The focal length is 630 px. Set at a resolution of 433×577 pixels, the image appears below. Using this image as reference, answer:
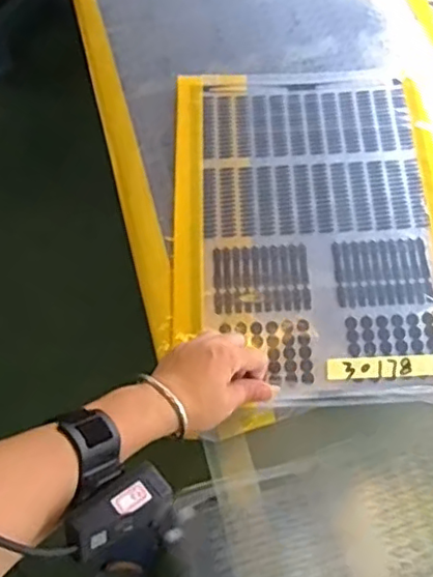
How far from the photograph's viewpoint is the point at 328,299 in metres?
0.644

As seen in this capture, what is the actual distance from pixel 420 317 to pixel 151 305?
0.906 feet

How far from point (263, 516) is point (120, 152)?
448 millimetres

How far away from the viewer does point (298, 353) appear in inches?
24.65

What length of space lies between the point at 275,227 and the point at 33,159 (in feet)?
4.036

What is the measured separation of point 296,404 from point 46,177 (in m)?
1.326

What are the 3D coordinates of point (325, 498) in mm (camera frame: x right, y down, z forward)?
(85, 160, 492)

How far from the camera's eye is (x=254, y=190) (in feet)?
2.307

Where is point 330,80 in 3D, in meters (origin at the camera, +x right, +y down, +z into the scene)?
(0.144, -0.261, 0.759)

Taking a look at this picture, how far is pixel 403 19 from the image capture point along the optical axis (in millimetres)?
784

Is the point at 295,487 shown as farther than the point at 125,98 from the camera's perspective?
No

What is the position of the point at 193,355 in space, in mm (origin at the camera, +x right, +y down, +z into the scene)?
(-19, 57, 557)

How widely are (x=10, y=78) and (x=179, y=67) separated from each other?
1.128 metres

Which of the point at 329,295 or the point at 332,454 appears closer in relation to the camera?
the point at 332,454

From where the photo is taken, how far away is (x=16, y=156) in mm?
1730

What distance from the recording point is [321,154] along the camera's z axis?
28.26 inches

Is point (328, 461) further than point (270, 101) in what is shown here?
No

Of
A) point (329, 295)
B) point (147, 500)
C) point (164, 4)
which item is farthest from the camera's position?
point (164, 4)

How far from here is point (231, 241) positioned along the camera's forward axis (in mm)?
679

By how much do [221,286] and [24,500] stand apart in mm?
307

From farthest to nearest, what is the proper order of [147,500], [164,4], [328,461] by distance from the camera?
[164,4], [328,461], [147,500]

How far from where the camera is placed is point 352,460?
51.5 cm

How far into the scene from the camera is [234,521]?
0.461 meters
